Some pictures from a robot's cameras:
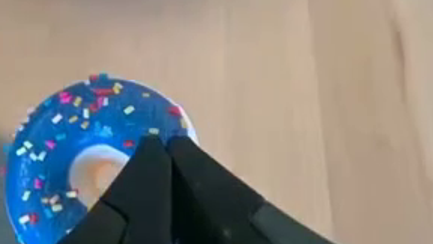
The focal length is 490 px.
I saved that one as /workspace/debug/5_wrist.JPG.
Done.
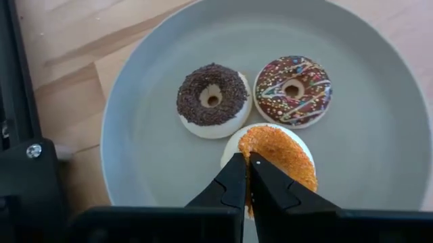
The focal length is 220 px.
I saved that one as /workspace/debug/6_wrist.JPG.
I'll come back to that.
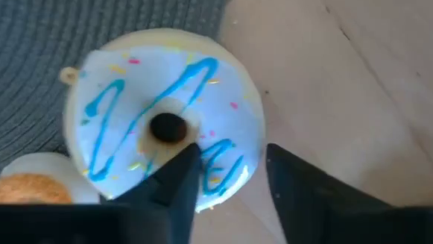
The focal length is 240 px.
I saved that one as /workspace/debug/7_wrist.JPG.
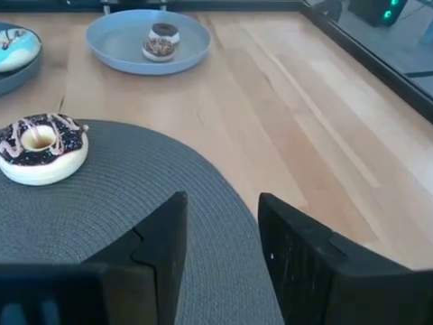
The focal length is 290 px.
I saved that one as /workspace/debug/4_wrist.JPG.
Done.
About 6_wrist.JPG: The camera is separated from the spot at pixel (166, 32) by 160 millimetres.
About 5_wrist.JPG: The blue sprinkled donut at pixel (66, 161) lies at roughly 111 millimetres from the camera.
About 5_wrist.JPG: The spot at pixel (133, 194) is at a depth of 74 millimetres.
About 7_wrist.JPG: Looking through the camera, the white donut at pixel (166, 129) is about 101 millimetres away.
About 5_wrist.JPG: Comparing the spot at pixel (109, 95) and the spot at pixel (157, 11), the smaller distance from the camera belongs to the spot at pixel (109, 95).
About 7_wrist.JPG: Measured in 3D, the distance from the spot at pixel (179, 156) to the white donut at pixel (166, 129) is 19 millimetres.
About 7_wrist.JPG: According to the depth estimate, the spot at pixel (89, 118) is 90 millimetres from the camera.
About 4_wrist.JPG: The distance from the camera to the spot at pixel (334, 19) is 634 millimetres.
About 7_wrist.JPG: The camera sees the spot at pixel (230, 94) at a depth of 92 millimetres.
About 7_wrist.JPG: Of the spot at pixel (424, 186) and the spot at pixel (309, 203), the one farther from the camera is the spot at pixel (424, 186).
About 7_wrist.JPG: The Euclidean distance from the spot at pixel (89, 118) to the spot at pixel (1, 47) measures 65 millimetres.
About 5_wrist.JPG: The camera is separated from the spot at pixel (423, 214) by 253 millimetres.
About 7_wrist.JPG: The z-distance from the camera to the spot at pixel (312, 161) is 129 millimetres.
